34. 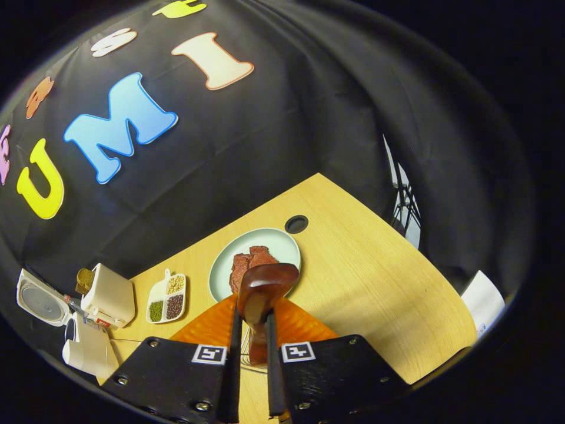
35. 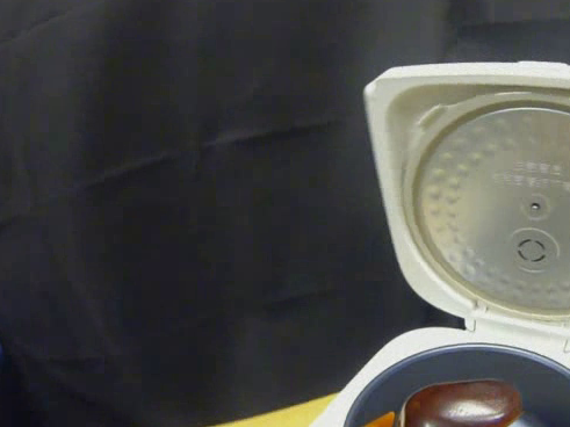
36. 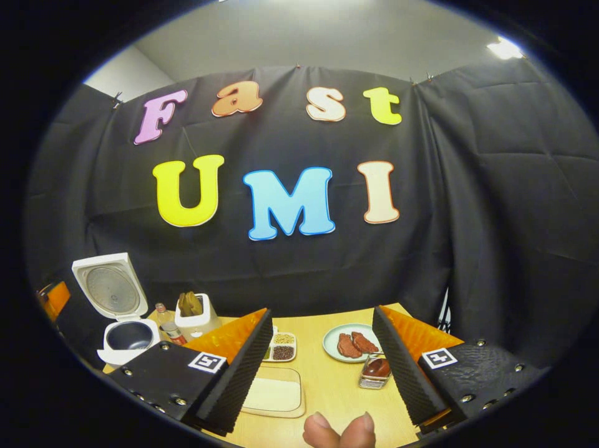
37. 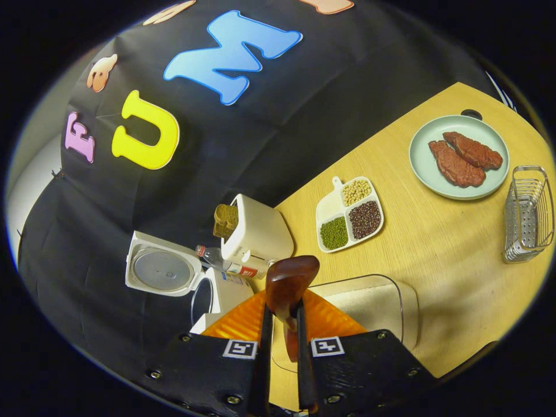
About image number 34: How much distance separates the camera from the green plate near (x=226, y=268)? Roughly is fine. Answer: 38 cm
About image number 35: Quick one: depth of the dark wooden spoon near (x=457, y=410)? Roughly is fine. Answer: 8 cm
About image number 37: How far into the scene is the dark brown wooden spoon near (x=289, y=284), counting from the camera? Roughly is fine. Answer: 9 cm
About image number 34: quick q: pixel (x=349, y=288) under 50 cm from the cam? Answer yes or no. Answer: yes
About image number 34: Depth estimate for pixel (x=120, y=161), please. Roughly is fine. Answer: 39 cm
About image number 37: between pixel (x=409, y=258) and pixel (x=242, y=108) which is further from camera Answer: pixel (x=242, y=108)
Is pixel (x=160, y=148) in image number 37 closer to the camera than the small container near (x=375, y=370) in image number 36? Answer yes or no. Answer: no
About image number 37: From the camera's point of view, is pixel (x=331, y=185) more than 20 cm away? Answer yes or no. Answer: yes
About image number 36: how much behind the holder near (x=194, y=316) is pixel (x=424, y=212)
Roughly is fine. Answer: 32 cm
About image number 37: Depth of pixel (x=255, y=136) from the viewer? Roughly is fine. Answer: 52 cm
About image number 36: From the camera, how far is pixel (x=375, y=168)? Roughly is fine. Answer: 78 cm
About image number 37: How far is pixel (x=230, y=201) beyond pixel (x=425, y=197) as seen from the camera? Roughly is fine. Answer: 47 cm
